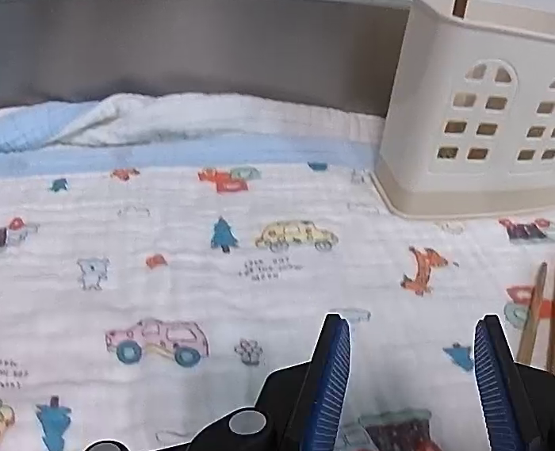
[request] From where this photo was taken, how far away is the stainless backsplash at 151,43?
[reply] 0.360 m
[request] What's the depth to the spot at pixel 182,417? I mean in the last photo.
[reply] 0.207 m
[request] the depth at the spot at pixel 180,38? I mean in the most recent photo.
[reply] 0.360 m
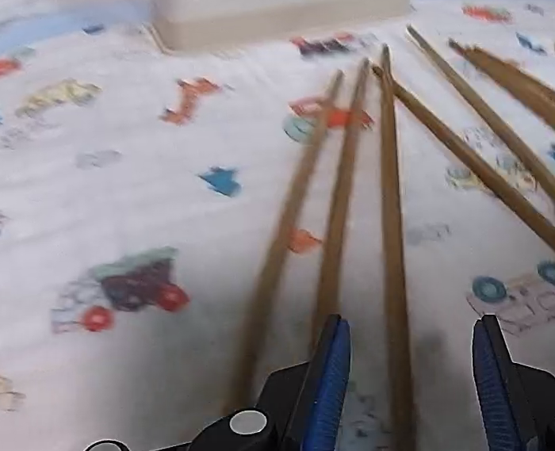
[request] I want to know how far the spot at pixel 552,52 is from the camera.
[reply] 0.316 m
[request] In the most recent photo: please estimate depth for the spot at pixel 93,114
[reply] 0.241 m
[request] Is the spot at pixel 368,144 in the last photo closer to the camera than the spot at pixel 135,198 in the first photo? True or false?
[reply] True
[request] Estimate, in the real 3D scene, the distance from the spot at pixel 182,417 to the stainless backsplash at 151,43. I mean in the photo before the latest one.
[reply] 0.278 m
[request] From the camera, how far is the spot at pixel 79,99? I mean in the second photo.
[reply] 0.250 m
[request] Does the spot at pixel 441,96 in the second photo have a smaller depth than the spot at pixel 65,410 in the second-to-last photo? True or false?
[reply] False
